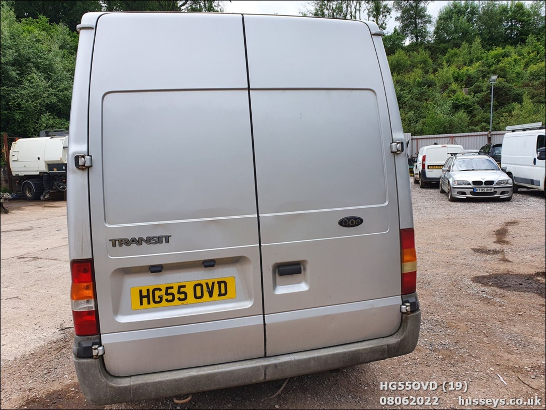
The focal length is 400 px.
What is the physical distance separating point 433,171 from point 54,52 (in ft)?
71.0

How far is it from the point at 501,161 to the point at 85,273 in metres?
16.7

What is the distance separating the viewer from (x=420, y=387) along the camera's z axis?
3094mm

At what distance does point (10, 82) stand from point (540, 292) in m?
24.3

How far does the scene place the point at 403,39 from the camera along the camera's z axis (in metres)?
48.4

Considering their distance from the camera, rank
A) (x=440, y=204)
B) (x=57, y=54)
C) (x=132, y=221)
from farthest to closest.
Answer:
1. (x=57, y=54)
2. (x=440, y=204)
3. (x=132, y=221)

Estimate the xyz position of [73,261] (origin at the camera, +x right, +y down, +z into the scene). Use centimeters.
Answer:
(-109, 31, 218)

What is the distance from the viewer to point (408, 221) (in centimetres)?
262

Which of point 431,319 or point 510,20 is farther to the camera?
point 510,20

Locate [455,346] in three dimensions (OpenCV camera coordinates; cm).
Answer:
(169, 131, 370)

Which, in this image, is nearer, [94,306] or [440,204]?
[94,306]

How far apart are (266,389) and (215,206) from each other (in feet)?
5.27

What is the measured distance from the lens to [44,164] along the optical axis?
18.7 m

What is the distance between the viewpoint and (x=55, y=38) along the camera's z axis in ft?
80.4

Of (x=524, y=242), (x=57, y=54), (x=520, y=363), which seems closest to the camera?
(x=520, y=363)

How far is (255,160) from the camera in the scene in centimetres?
234

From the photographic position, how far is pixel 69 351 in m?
3.84

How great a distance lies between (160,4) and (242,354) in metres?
36.6

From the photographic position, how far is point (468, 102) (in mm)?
32656

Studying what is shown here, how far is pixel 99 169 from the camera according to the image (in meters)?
2.15

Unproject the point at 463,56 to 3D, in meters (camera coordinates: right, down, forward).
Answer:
(19.58, -15.26, 41.12)

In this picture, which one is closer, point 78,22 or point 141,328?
point 141,328

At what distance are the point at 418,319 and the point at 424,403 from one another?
0.73m
